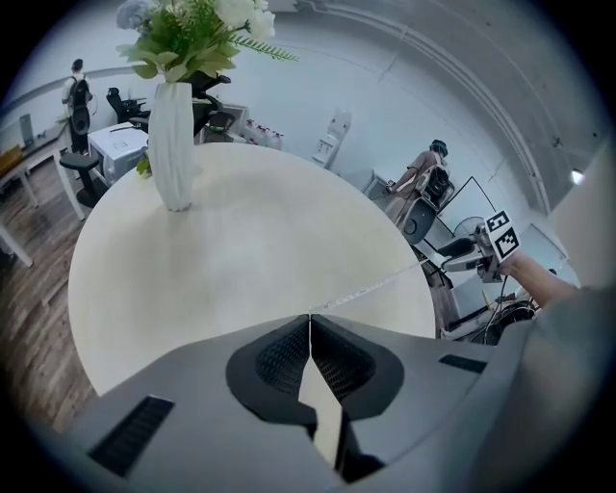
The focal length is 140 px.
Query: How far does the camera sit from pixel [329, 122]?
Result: ~1.896 metres.
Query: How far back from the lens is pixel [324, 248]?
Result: ~0.324 metres.
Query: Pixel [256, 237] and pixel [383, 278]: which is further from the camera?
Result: Pixel [383, 278].
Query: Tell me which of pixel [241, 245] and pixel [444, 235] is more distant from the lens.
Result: Pixel [444, 235].
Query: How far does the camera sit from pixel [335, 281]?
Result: ~0.277 metres.
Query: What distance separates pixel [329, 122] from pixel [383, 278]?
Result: ~2.573 metres.
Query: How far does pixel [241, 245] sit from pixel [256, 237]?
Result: ~0.035 metres.
